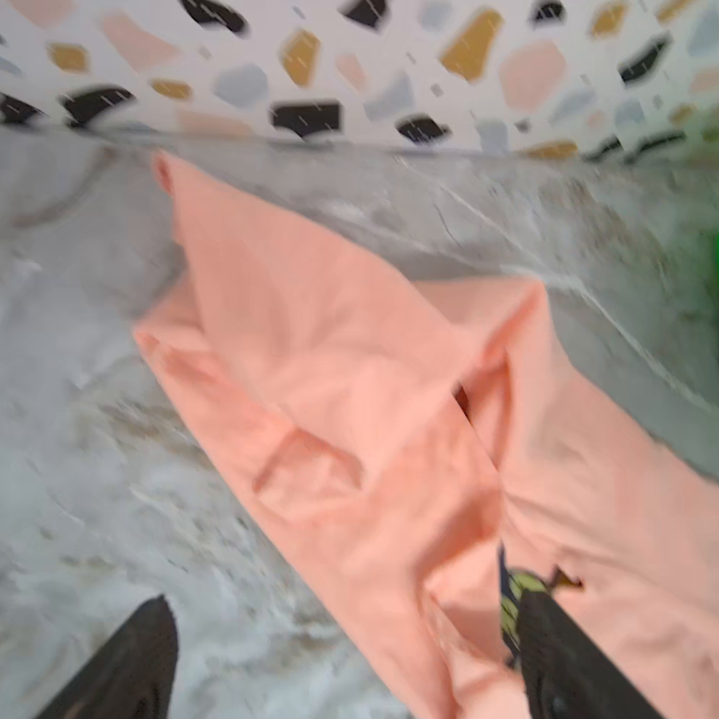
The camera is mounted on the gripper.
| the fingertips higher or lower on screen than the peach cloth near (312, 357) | lower |
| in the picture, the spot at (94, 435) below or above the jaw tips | above |
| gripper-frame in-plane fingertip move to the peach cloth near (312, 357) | left 0.7in, down 1.5in |
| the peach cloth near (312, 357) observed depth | 10.4in |
